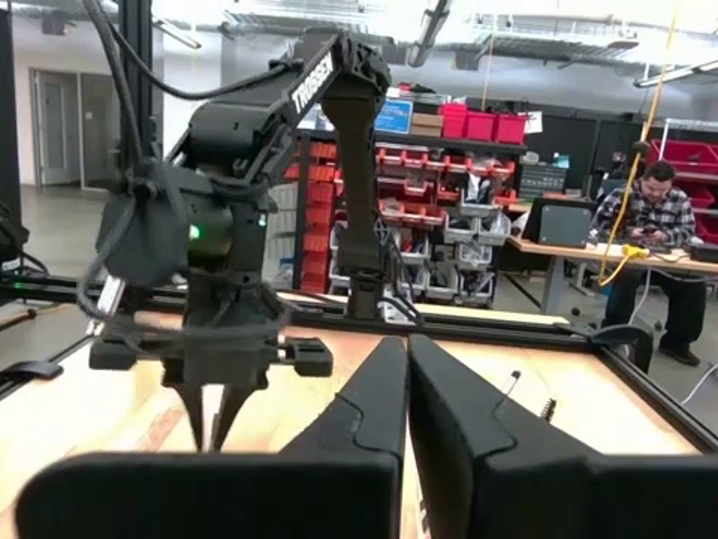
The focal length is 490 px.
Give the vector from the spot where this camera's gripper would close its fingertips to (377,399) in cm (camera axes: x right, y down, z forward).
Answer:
(-0.7, 0.1, -3.6)

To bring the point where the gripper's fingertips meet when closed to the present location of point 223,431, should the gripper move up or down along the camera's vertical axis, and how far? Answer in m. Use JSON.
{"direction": "down", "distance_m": 0.115}

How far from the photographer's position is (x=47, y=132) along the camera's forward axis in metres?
4.715

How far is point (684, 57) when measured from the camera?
4464mm

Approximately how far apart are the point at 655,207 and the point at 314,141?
1.921 m

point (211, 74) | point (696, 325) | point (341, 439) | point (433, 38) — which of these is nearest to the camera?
point (341, 439)

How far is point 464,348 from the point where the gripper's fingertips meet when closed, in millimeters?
643

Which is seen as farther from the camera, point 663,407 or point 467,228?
point 467,228

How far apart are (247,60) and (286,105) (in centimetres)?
503.7

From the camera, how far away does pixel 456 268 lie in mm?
2306

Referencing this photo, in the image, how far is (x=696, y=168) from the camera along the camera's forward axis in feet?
12.034

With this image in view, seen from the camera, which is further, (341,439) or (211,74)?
(211,74)

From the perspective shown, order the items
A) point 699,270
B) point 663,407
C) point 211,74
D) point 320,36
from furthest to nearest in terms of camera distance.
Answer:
point 211,74
point 699,270
point 663,407
point 320,36

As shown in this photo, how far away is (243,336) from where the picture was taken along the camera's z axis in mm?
323

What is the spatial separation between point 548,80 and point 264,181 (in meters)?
4.969

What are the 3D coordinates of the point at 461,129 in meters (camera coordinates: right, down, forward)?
(0.464, -0.633, 2.201)

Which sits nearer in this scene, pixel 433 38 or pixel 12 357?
pixel 12 357

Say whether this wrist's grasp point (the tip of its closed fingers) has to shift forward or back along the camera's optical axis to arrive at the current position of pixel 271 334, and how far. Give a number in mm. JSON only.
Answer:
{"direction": "forward", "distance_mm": 227}

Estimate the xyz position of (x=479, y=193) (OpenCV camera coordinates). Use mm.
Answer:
(546, -342, 2210)

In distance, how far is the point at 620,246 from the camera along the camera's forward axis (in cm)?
227.2

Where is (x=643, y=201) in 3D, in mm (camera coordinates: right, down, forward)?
(1592, -380, 2711)

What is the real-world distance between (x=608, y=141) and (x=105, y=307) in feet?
15.150

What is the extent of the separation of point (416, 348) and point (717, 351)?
382.5 cm

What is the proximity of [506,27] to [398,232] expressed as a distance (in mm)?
3070

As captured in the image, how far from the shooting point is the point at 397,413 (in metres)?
0.069

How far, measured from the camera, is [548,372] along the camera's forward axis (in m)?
0.671

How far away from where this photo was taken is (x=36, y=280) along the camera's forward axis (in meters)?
0.781
